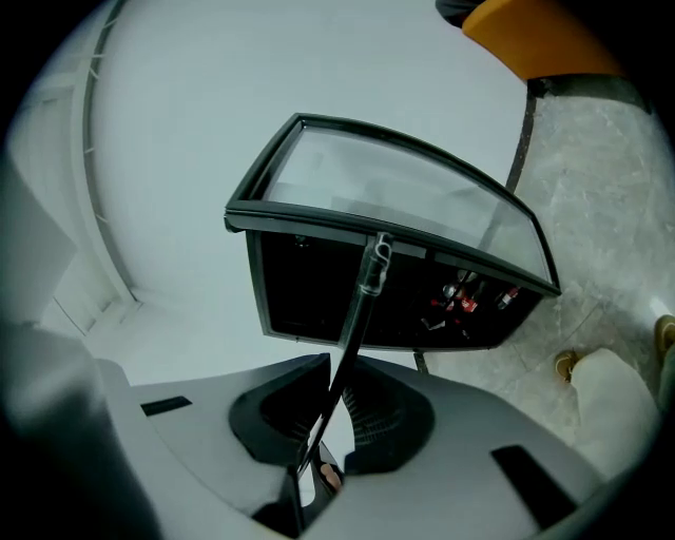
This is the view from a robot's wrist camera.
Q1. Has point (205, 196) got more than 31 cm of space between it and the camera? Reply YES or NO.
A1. YES.

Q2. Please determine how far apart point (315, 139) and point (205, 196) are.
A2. It comes to 57.8 cm.

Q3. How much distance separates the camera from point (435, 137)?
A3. Close to 33.4 cm.

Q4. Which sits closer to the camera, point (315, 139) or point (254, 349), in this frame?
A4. It looks like point (315, 139) is nearer.

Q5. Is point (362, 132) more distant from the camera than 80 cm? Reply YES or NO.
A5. NO.

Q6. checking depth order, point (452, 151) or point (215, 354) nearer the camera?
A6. That would be point (452, 151).

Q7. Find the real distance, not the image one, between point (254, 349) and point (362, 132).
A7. Around 124.5 cm.

